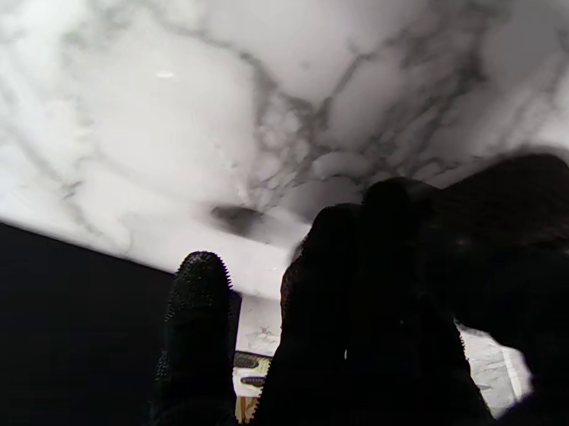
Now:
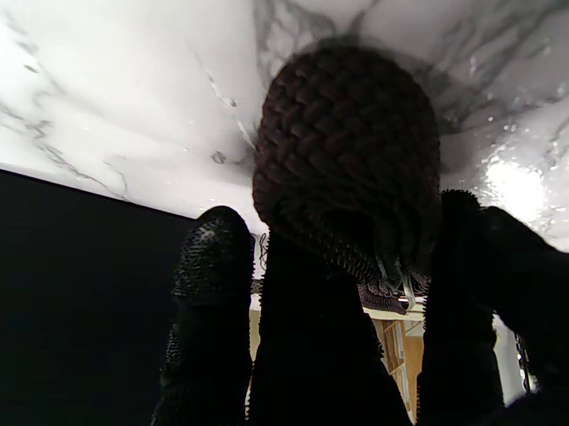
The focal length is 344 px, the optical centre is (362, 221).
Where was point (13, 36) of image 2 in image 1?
[76, 115]
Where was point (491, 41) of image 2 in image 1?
[420, 116]
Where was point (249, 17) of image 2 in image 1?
[251, 102]
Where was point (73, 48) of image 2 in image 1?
[119, 124]
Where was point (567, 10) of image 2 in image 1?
[466, 95]
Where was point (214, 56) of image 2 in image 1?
[223, 129]
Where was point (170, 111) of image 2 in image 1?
[183, 172]
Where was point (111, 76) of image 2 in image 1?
[143, 144]
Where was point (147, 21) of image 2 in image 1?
[178, 105]
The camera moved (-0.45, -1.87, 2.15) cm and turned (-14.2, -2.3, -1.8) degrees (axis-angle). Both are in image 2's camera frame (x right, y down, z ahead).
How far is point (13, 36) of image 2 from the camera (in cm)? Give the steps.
In image 1: (76, 115)
Lens distortion: too large to triangulate
Depth ≈ 7.2 cm
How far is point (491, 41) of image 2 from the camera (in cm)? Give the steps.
In image 1: (420, 116)
Lens distortion: small
Without the rotation = (420, 116) rotated by (14.2, 2.3, 1.8) degrees = (447, 14)
Parallax in x = 447 - 491 = -44 px
Pixels from centre = 447 - 362 = 85 px
Depth = (focal length * move right - pixels from centre * move ahead) / parallax = (344 * (-0.45) - 85 * 2.15) / (-44) = (-154.8 - 182.75) / (-44) = -337.55 / (-44) = 7.7 cm
